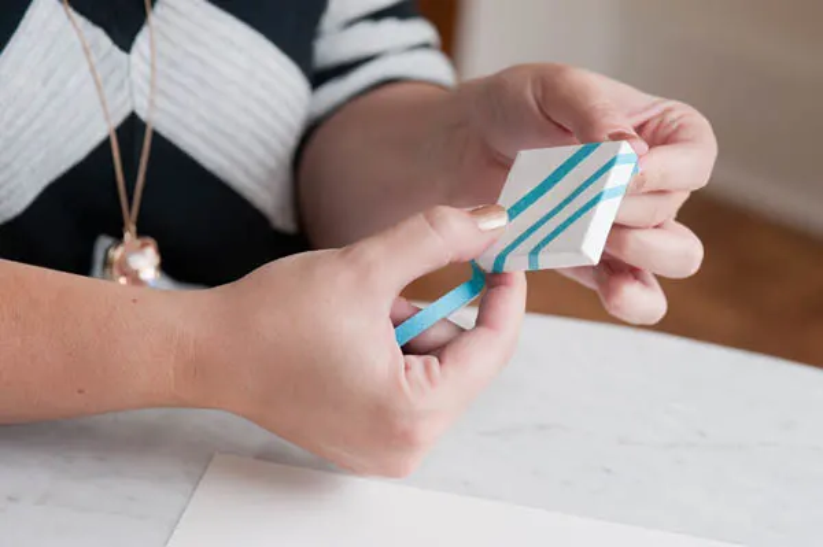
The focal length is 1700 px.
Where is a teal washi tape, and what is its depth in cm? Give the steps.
Position in the image: (442, 307)
Edges: (397, 339), (484, 276)
Size in pixels = √((484 - 397)² + (339 - 276)²) = 107 px
Real size ≈ 3.8 cm
Depth = focal length × real size / size in pixels = 1700 × 3.8 / 107 = 60.4 cm
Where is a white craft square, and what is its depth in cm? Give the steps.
Position in the image: (560, 206)
Edges: (487, 270), (627, 143)
Size in pixels = √((627 - 487)² + (270 - 143)²) = 189 px
Real size ≈ 6.7 cm
Depth = focal length × real size / size in pixels = 1700 × 6.7 / 189 = 60.3 cm
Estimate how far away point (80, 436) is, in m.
0.637
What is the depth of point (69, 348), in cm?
58.7
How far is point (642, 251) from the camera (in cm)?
67.2
